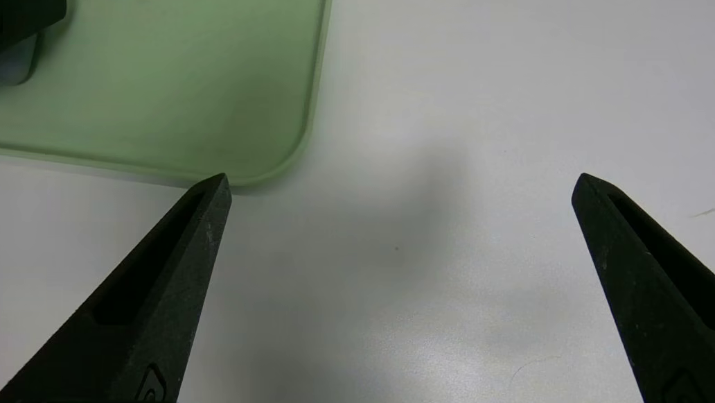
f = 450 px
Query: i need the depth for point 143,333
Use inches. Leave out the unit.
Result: 2.7
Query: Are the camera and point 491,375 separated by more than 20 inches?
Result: No
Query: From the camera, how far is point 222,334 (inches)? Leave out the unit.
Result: 8.5
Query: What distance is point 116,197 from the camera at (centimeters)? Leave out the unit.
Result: 22.4
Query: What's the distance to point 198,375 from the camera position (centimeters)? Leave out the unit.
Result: 21.3
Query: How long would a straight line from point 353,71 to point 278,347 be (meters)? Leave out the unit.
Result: 0.142
